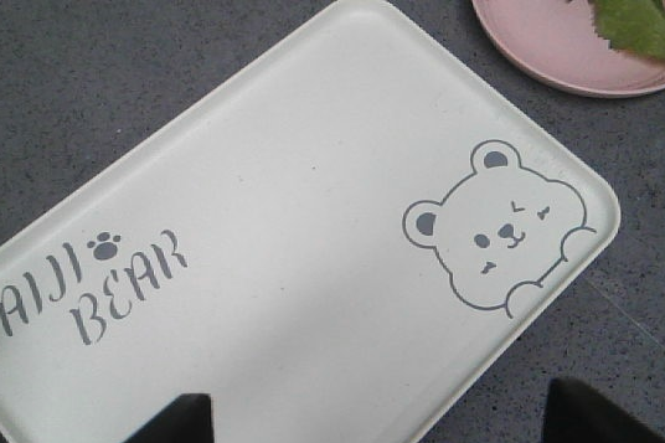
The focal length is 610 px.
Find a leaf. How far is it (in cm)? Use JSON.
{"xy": [635, 25], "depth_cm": 46.0}
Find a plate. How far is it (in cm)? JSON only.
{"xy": [547, 37], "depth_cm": 46.6}
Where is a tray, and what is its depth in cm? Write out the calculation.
Location: (330, 242)
Edge pixels: (132, 150), (426, 431)
Apparent size = √((426 - 132)² + (431 - 150)²) = 407 px
Real size ≈ 26.8 cm
Depth = focal length × real size / apparent size = 610 × 26.8 / 407 = 40.2 cm
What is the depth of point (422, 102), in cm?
44.7
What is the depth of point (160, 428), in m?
0.097
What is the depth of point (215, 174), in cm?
42.2
